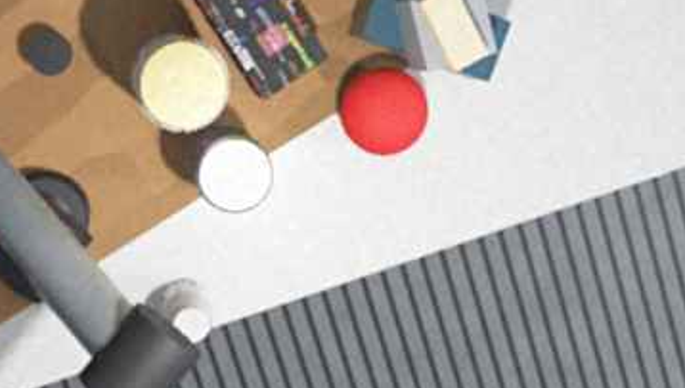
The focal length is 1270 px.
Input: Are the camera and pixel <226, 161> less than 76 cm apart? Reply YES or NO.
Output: NO
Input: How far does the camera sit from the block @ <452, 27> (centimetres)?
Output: Judging by eye, the block @ <452, 27> is 105.1 cm from the camera.
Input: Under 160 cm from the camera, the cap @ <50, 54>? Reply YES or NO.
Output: YES
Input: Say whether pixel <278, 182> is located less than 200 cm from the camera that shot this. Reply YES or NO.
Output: YES
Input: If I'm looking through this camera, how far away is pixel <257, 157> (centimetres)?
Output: The estimated depth of pixel <257, 157> from the camera is 106.0 cm.
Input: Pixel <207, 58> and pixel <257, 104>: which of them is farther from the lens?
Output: Comparing how far pixel <207, 58> and pixel <257, 104> are from the camera, the farther is pixel <257, 104>.
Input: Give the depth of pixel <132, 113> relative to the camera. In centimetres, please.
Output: Judging by eye, pixel <132, 113> is 115.6 cm from the camera.
